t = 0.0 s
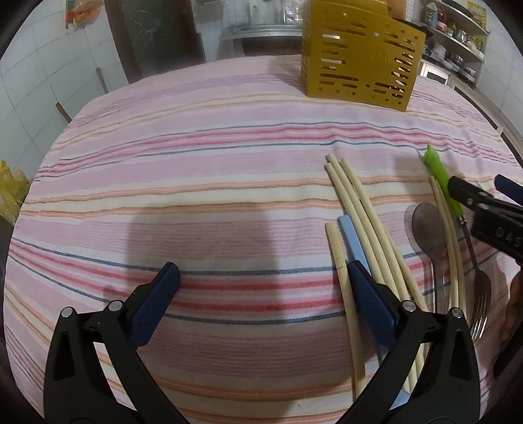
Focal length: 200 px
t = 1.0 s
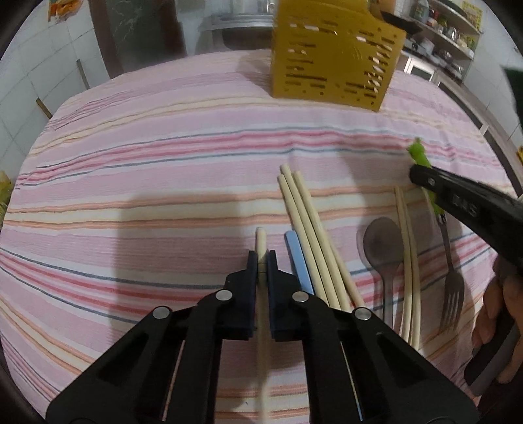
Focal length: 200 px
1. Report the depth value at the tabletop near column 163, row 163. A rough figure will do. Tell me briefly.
Estimated at 16 cm.
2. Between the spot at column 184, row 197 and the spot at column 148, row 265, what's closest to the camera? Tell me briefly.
Looks like the spot at column 148, row 265.
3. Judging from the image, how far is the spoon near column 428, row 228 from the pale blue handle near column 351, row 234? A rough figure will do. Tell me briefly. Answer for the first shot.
It comes to 6 cm.
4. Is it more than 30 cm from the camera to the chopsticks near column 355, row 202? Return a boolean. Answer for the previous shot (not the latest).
false
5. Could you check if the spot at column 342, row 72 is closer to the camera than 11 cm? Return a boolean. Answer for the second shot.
false
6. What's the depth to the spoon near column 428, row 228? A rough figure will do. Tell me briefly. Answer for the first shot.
That's 11 cm.
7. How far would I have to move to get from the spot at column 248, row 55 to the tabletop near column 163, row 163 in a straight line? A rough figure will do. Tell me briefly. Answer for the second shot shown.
The distance is about 28 cm.
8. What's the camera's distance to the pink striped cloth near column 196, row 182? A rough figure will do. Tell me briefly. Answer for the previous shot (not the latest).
Estimated at 15 cm.
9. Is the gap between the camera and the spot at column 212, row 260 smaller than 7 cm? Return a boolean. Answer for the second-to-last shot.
false
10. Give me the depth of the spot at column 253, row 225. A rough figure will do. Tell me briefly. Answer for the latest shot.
I'd say 14 cm.
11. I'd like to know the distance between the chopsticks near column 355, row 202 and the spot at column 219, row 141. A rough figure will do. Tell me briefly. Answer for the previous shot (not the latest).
Estimated: 12 cm.
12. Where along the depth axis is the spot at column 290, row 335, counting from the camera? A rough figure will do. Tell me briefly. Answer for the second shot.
Close to 7 cm.
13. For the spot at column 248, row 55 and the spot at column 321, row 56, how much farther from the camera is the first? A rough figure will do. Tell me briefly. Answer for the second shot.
Approximately 12 cm.
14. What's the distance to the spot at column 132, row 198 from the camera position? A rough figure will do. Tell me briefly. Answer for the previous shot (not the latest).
It's 14 cm away.
